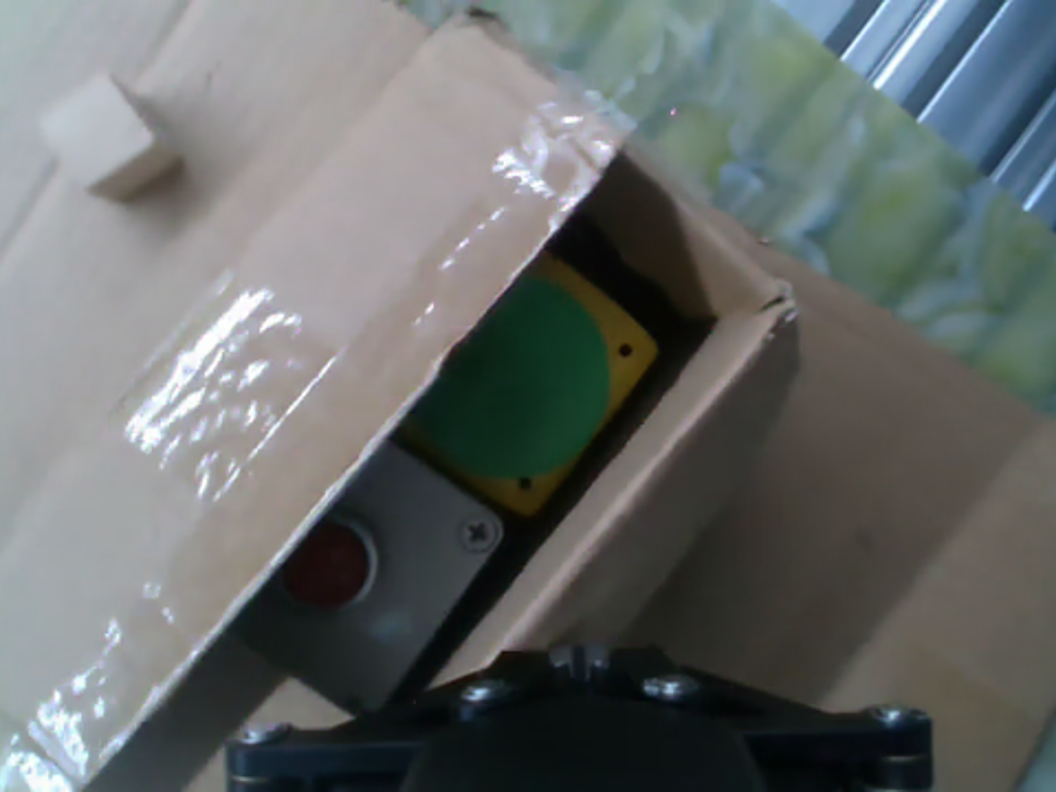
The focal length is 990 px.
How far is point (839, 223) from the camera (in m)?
0.39
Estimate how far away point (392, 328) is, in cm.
21.2
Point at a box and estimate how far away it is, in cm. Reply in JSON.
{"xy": [212, 328], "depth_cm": 21.8}
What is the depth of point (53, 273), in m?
0.35
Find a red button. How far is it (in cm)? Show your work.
Pixel: (324, 575)
Edge pixels: (304, 604), (358, 535)
Apparent span = √((358 − 304)² + (604 − 535)²) = 88 px
Real span ≈ 2.3 cm
Distance from the camera = focal length × real span ÷ apparent span = 990 × 2.3 ÷ 88 = 25.9 cm
